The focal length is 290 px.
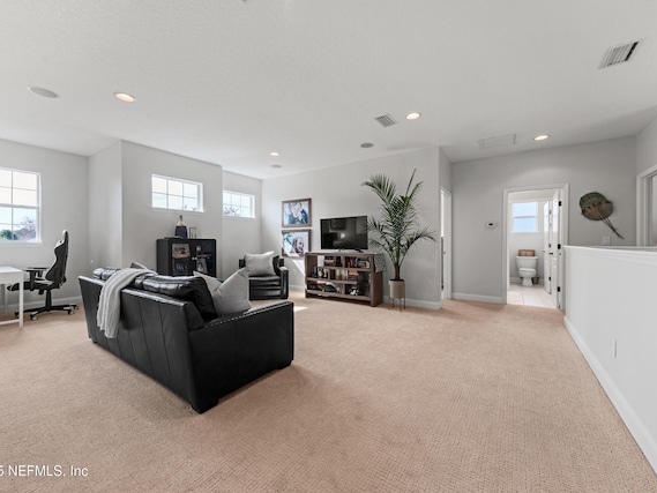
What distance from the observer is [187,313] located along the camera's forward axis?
1.77 meters

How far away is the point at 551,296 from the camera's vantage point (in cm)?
543

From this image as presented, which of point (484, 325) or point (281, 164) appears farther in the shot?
point (281, 164)

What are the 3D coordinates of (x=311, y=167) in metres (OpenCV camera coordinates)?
(-0.35, -1.61, 5.93)

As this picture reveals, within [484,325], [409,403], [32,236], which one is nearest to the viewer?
[409,403]

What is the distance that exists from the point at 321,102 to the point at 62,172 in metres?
4.81

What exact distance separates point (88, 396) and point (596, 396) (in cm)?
356

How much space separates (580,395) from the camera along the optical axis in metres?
2.02

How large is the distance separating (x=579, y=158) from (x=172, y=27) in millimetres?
5547

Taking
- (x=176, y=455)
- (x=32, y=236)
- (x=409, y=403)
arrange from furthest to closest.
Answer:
(x=32, y=236) > (x=409, y=403) > (x=176, y=455)

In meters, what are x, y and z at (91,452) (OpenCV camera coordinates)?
(-1.21, 1.06, 1.49)

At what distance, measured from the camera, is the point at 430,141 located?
14.3 ft

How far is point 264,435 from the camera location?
160 cm

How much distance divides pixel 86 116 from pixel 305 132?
2.65 meters

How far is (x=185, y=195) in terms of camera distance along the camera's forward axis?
5.36 metres

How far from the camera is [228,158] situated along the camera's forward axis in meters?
5.32

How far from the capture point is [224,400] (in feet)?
6.46

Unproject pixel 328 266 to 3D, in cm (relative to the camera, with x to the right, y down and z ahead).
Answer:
(1, 37, 549)

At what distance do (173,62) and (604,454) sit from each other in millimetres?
3915

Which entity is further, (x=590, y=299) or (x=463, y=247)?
(x=463, y=247)

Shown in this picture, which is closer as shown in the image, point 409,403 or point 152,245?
point 409,403

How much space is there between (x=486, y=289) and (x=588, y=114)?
291 centimetres

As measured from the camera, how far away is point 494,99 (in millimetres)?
3074
